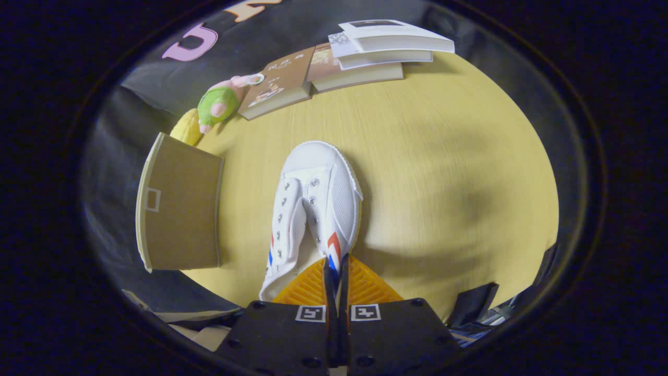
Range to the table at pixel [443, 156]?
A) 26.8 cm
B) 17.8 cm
B
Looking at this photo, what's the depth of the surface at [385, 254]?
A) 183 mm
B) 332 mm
A
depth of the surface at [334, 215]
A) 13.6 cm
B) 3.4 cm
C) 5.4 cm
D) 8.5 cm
A
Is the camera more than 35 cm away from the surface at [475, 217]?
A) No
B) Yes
A
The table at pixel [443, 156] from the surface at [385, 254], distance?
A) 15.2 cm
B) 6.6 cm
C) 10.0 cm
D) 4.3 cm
A
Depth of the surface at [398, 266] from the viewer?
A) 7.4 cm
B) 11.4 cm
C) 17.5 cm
C
